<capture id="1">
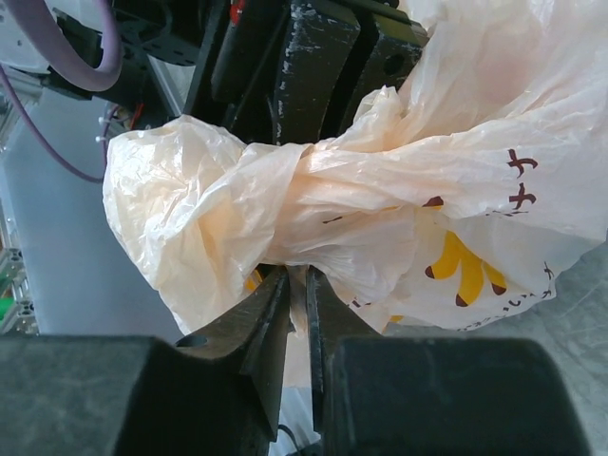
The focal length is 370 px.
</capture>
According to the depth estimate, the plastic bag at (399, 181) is 10.6 cm from the camera.
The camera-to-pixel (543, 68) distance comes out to 12.3 cm.
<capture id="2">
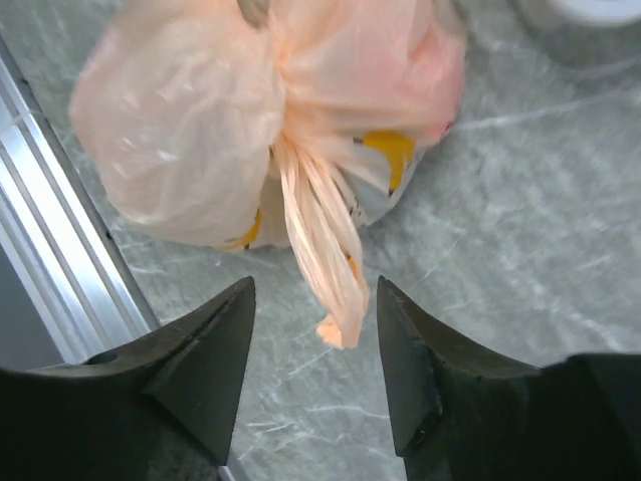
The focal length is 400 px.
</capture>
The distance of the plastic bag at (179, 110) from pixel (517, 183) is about 25.1 cm.
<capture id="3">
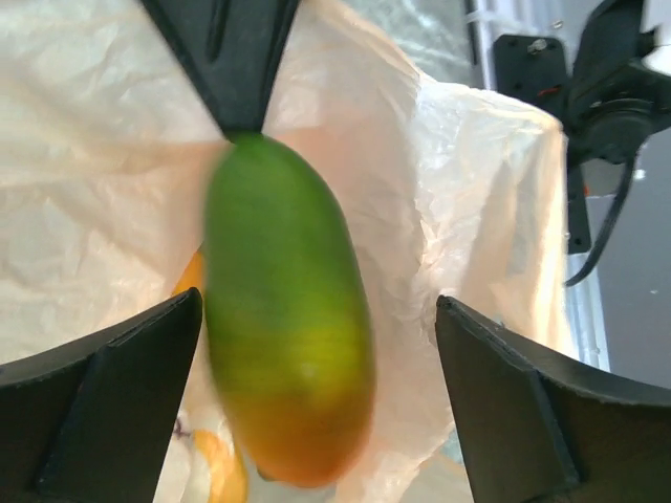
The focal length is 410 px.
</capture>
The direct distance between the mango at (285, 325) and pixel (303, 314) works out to 0.6 cm.
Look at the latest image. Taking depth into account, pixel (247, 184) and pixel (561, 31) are 40.0 cm apart.
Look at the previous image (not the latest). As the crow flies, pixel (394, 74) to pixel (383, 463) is 30.2 cm.
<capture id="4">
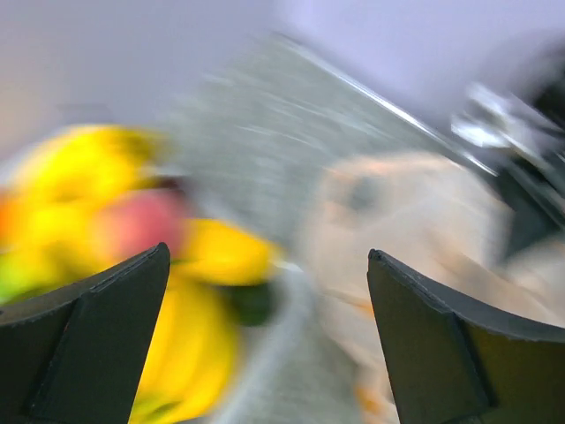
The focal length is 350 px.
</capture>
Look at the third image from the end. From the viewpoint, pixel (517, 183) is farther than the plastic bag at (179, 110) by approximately 11.8 cm.
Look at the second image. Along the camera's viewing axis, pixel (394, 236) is 32.0 cm out.
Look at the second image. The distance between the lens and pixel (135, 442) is 6.4 cm.
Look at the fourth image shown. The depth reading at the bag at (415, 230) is 34.0 cm.
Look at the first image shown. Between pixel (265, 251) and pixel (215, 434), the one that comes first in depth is pixel (215, 434).
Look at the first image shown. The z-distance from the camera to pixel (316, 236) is 12.1 cm.
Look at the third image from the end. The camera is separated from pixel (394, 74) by 20.3 cm.
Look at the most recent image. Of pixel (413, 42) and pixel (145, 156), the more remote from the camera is pixel (413, 42).
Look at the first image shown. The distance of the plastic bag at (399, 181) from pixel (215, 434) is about 8.0 cm.
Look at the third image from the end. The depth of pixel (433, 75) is 22.1 cm.
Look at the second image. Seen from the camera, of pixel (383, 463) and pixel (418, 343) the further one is pixel (383, 463).
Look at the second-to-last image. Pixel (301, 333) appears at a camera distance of 12.5 cm.
